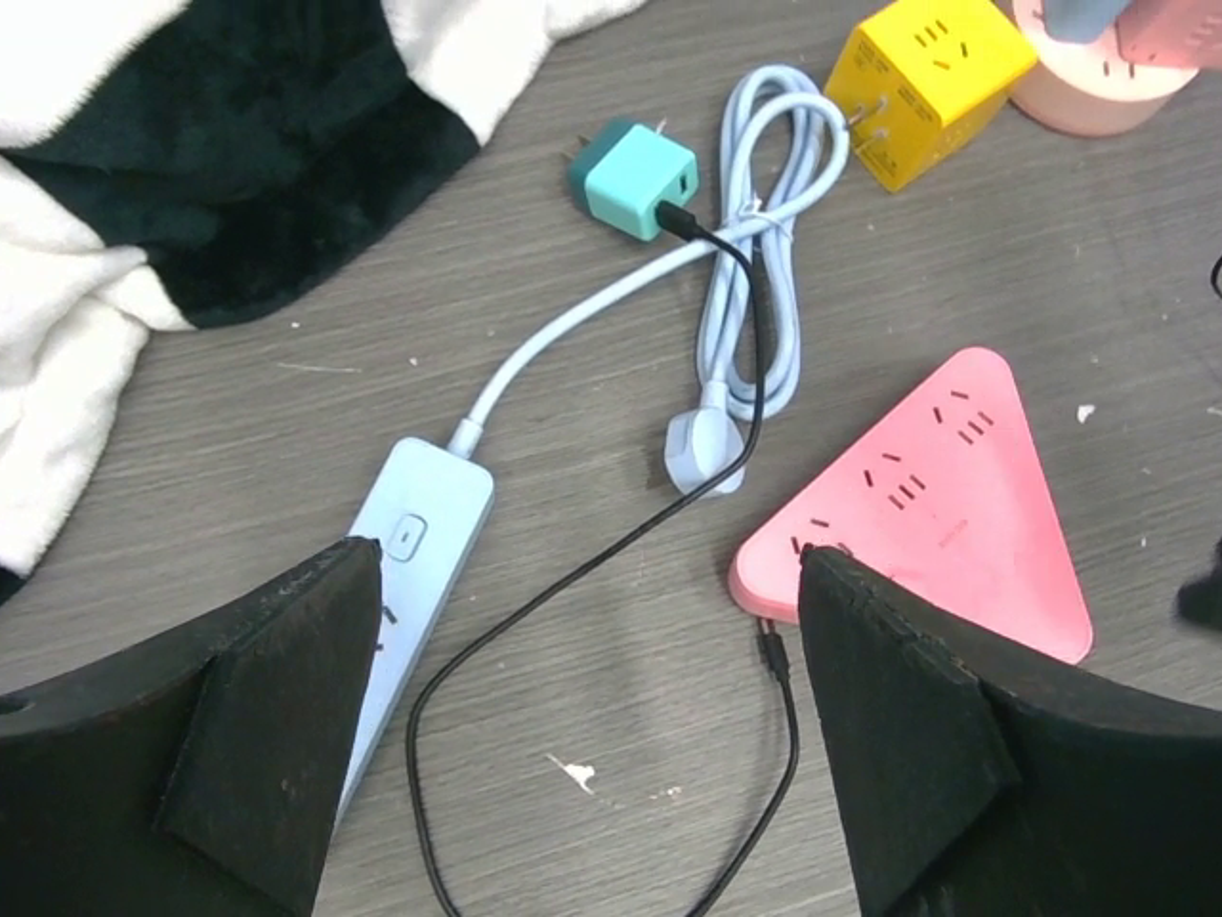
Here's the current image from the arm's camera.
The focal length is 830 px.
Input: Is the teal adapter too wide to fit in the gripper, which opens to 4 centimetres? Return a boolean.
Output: true
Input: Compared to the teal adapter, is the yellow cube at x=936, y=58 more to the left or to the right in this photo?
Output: right
